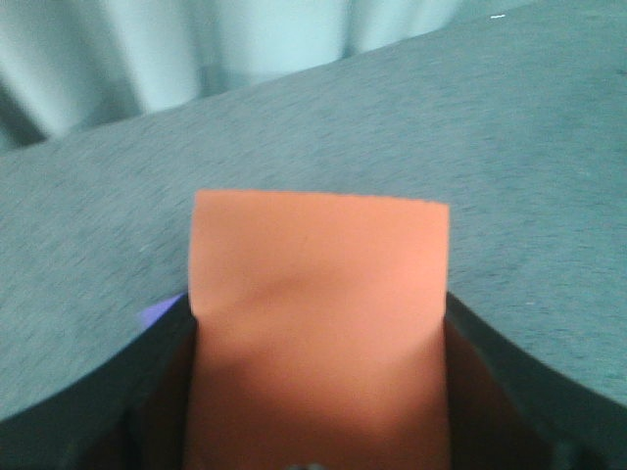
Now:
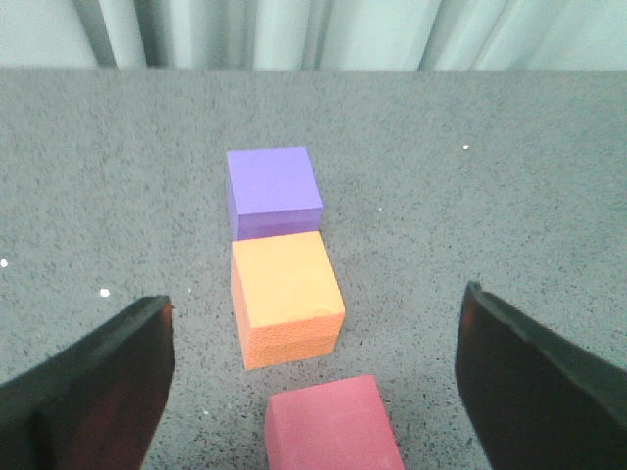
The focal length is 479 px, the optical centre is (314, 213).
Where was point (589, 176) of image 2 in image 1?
[555, 169]
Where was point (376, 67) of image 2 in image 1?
[293, 68]
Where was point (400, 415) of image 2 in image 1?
out of view
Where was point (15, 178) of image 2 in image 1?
out of view
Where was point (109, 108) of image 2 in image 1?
out of view
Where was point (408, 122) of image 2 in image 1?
[344, 148]
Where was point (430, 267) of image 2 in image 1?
hidden
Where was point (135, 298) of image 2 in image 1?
out of view
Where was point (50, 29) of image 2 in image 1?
out of view
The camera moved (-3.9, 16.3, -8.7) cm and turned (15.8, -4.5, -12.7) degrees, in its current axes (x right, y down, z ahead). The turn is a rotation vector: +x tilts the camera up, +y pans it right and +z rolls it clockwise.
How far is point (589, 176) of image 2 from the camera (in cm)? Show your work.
Match in image 1: (555, 169)
Lens distortion: small
With the camera's turn undone = (555, 169) rotated by (-15.8, 4.5, 12.7) degrees = (601, 365)
Disparity in y = 365 - 176 = 189 px
Pixels from centre = 365 - 213 = 152 px
Depth = (focal length * move down - pixels from centre * move ahead) / disparity = (479 * 16.3 - 152 * (-8.7)) / 189 = (7807.7 - (-1322.4)) / 189 = 9130.1 / 189 = 48.3 cm
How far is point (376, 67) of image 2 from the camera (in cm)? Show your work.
Match in image 1: (293, 68)
Lens distortion: small
With the camera's turn undone = (293, 68) rotated by (-15.8, 4.5, 12.7) degrees = (347, 206)
Disparity in y = 206 - 67 = 139 px
Pixels from centre = 206 - 213 = -7 px
Depth = (focal length * move down - pixels from centre * move ahead) / disparity = (479 * 16.3 - (-7) * (-8.7)) / 139 = (7807.7 - 60.9) / 139 = 7746.8 / 139 = 55.7 cm
